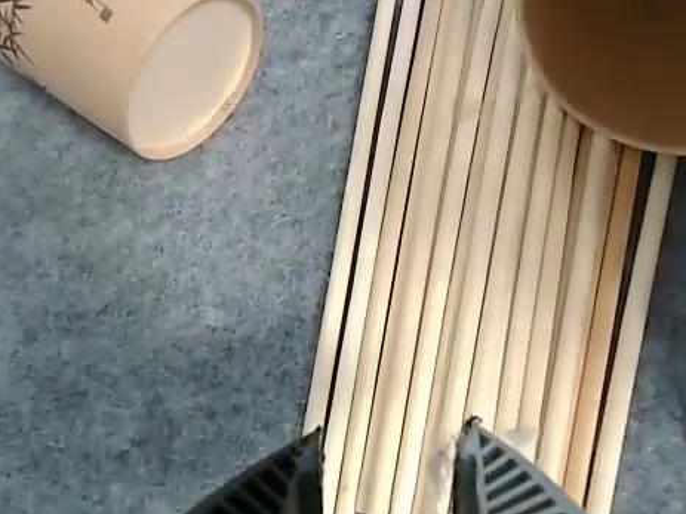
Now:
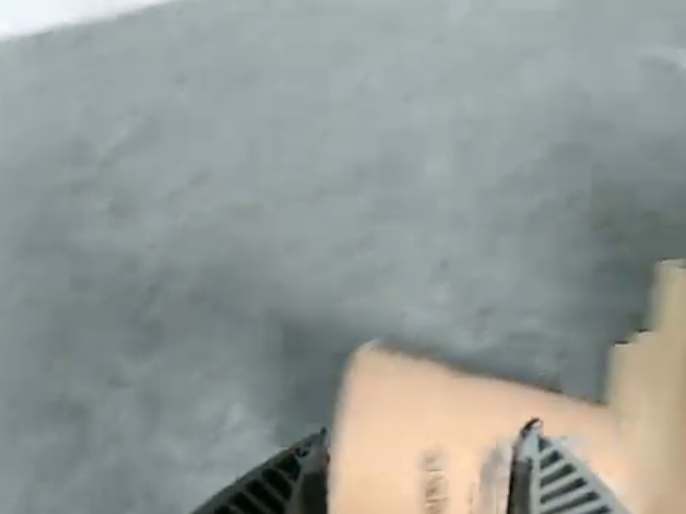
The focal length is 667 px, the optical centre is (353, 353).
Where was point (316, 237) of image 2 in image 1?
out of view
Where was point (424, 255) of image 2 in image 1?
out of view
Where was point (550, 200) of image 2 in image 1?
out of view
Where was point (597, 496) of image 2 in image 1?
on the gripper
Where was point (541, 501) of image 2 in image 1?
on the gripper
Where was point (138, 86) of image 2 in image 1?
out of view
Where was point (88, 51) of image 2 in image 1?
out of view
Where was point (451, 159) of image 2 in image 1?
out of view
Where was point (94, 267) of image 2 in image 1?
out of view
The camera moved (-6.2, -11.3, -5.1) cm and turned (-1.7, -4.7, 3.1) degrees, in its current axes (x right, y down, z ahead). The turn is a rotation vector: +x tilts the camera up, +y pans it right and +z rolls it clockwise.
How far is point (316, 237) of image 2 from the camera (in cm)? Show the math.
Match in image 1: out of view, so can't triangulate
Depth by eye ≈ 29.0 cm
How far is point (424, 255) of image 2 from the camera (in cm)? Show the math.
Match in image 1: out of view, so can't triangulate
Depth by eye ≈ 27.7 cm
